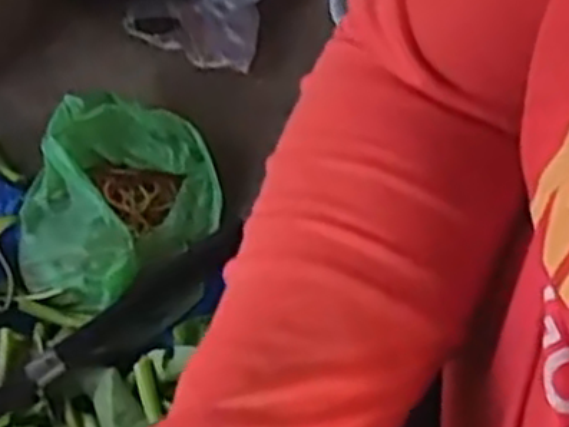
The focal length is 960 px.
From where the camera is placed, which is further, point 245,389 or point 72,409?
point 72,409

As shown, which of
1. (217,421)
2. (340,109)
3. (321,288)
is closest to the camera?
(217,421)

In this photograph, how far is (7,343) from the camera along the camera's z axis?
2.558 ft

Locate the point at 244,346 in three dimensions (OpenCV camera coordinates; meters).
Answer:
(-0.013, 0.042, 0.309)

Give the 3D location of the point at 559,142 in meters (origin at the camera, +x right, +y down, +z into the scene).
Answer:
(0.077, -0.020, 0.274)

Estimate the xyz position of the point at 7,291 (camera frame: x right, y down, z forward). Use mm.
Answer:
(-239, 68, 824)

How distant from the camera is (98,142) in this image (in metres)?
0.859

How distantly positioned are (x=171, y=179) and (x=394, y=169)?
567 millimetres

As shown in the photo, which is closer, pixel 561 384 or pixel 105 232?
pixel 561 384

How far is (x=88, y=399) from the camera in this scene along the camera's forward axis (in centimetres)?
78.3

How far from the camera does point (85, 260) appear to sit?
2.604 feet

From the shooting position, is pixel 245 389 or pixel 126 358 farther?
pixel 126 358

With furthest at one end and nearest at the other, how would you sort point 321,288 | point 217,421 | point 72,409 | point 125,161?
point 125,161
point 72,409
point 321,288
point 217,421

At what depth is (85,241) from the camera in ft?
2.582

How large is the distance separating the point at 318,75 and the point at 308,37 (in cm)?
63.8

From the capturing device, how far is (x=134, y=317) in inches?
31.86

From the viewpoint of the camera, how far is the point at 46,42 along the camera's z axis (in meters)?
0.964

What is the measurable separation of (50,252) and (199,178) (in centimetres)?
16.0

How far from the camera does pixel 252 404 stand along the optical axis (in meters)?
0.295

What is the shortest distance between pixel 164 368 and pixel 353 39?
47.6 centimetres

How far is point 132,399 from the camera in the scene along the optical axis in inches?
30.42

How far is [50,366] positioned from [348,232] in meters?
0.495
